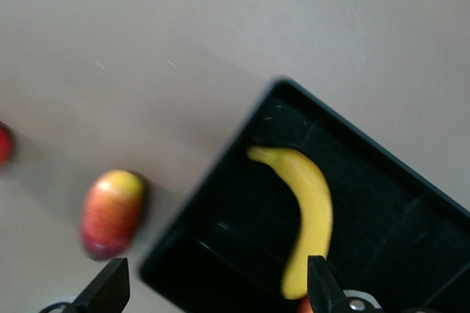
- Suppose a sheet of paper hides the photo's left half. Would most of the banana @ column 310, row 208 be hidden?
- No.
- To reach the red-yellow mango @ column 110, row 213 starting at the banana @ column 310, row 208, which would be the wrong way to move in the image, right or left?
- Right.
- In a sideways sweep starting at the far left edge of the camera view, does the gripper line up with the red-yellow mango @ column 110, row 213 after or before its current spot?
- Before.
